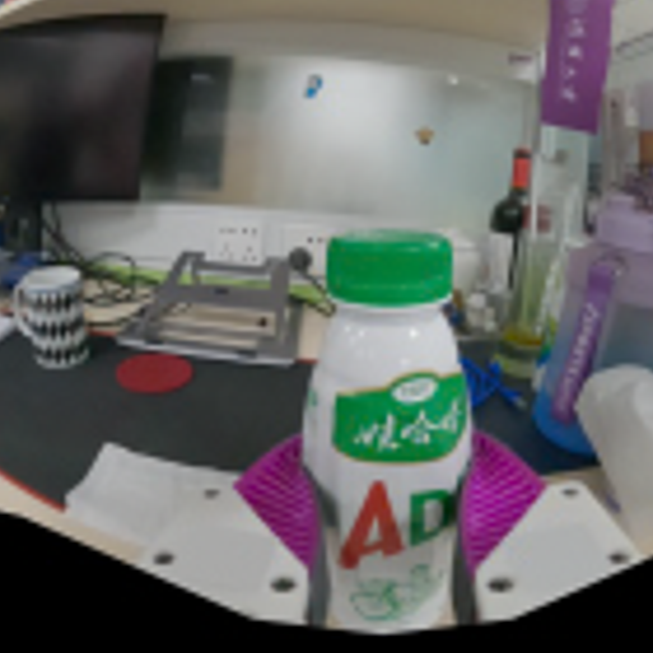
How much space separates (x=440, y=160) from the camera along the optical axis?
2.003 ft

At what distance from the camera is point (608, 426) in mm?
216

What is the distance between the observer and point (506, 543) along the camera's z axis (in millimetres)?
75

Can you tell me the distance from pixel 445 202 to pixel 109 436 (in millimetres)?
589

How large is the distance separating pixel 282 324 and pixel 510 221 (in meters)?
0.367

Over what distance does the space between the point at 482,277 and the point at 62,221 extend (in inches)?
30.92

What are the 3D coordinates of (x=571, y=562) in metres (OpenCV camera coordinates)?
(0.048, 0.053, 0.063)

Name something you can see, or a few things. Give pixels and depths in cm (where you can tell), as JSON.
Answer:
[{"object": "monitor", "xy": [48, 109]}, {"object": "dark mat", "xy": [72, 412], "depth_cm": 32.1}, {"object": "purple banner", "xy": [580, 34], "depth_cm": 25.8}, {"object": "purple-lidded container", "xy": [622, 296], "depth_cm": 24.8}, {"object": "striped mug", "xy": [53, 314], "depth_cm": 36.2}, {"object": "metal rack", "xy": [207, 314]}]

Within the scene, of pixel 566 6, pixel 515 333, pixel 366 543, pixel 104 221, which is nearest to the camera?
pixel 366 543

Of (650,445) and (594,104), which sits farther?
(594,104)

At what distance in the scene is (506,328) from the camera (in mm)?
492

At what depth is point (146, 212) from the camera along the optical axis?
648 mm

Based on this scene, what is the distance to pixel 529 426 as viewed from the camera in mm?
354

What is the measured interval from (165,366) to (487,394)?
0.348m

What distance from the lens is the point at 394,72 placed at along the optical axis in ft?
1.848

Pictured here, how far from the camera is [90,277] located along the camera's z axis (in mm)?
679

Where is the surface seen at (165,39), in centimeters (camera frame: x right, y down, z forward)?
(-31.1, -48.3, 54.5)

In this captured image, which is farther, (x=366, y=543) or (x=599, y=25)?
(x=599, y=25)
